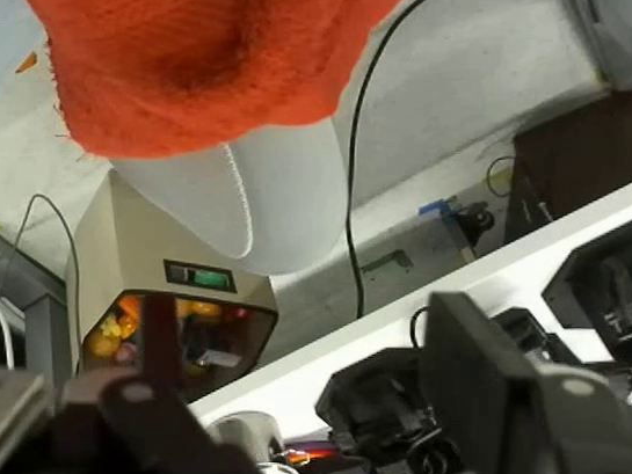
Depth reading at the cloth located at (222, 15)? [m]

0.26

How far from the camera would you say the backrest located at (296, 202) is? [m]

0.34

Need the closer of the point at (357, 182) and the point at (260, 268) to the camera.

point at (260, 268)

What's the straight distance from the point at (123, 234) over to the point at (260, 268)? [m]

0.99

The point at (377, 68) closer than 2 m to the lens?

yes

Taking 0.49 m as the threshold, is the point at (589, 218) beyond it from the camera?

yes

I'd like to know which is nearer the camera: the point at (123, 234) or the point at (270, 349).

point at (123, 234)

